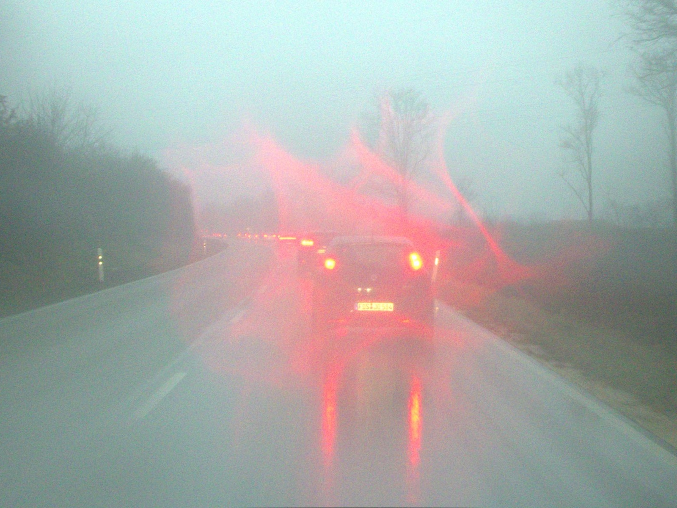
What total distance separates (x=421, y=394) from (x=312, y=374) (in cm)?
142

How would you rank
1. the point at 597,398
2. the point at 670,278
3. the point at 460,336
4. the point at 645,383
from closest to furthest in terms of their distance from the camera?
the point at 597,398 < the point at 645,383 < the point at 460,336 < the point at 670,278

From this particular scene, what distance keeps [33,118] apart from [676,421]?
4200 centimetres

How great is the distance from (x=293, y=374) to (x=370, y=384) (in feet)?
3.32

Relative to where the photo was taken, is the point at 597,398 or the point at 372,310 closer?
the point at 597,398

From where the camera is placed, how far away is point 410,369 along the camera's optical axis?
1854cm

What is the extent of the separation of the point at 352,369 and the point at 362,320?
2.09 feet

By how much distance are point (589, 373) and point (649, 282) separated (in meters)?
19.7

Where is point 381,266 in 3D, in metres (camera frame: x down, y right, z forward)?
(0.16, 0.55, 18.63)

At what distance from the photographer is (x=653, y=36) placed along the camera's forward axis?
30769mm

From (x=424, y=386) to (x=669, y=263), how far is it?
56.5 ft

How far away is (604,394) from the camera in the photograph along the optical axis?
1386cm

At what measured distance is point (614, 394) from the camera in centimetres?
1364

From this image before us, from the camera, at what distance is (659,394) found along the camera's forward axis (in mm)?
13520

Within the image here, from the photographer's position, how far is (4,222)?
44672mm

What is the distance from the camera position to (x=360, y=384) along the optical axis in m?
18.6

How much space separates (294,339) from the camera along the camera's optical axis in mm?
18590

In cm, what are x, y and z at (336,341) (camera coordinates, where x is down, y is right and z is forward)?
(111, -3, 1856)

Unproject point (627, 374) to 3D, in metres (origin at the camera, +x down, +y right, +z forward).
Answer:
(1.24, 3.00, 15.04)

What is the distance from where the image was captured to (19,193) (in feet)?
157

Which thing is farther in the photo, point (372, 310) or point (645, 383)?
point (372, 310)

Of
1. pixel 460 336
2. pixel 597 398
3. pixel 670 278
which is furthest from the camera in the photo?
pixel 670 278

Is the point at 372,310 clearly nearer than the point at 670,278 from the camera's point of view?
Yes
